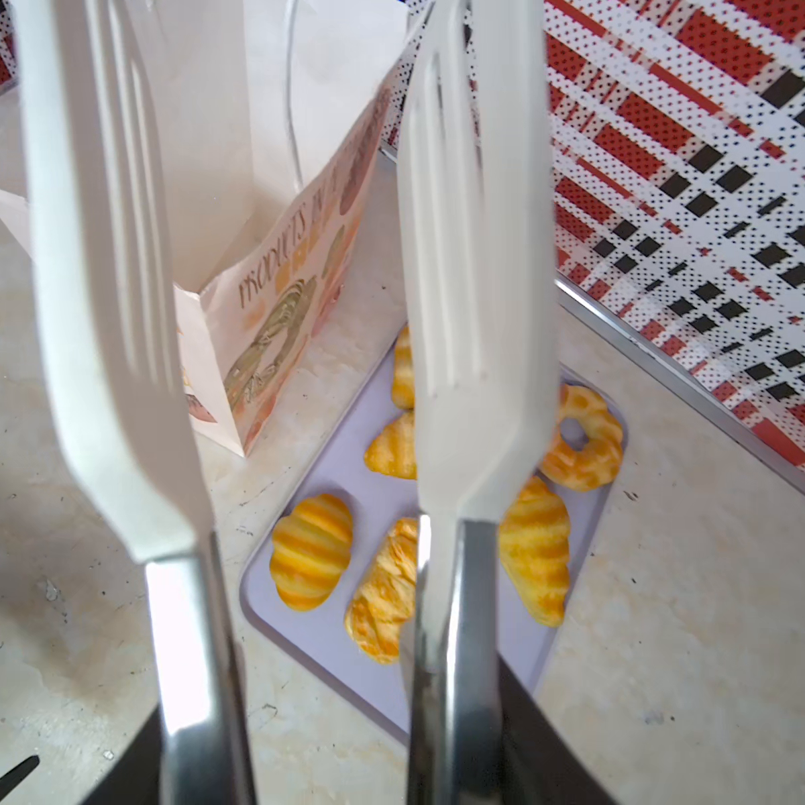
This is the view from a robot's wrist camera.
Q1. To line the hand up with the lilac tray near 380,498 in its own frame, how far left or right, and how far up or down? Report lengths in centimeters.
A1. 4.5 right, 19.3 down

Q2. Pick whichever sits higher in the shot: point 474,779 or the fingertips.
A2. the fingertips

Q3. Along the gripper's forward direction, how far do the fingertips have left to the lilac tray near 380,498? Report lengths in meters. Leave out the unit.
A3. 0.284

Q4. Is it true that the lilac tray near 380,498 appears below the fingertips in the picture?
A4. no

